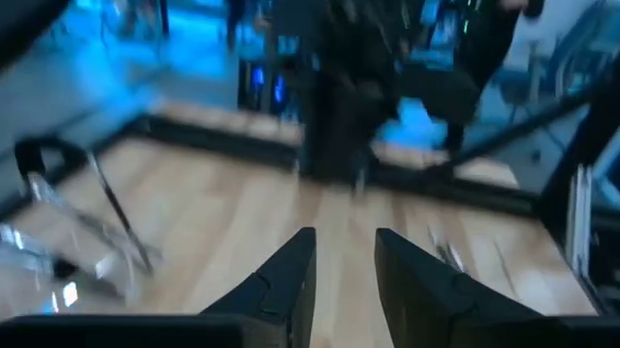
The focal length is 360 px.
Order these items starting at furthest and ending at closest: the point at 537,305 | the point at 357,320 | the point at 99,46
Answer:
the point at 99,46 > the point at 537,305 > the point at 357,320

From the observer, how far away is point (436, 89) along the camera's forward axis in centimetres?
22.9

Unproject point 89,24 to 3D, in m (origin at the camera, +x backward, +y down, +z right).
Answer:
(-3.665, -1.524, -2.252)

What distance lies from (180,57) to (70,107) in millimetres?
1453

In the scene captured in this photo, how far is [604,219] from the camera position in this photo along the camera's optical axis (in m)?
0.562

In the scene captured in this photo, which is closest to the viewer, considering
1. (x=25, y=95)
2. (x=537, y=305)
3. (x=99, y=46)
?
(x=537, y=305)

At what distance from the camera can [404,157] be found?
69.5 cm

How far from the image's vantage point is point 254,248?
44.3 centimetres

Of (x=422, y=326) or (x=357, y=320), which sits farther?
(x=357, y=320)

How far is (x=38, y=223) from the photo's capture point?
43.4cm

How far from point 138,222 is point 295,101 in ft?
1.022

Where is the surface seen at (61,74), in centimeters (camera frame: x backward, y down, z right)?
(-293.9, -81.2, -203.6)

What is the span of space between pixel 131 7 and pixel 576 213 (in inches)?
166.70

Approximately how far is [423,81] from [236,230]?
32.4 cm

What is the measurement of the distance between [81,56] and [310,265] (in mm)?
4096

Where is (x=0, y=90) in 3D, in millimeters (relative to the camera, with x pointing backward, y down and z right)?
(-2559, -597, -2209)

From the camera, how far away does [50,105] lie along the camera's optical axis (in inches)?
97.16

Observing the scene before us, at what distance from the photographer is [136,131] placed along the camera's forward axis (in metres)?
0.632

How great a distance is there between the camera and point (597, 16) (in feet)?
8.944

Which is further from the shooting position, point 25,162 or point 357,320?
point 25,162

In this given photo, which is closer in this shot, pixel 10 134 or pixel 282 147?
pixel 282 147

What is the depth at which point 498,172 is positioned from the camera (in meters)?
0.680

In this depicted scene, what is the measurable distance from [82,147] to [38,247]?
28.1cm
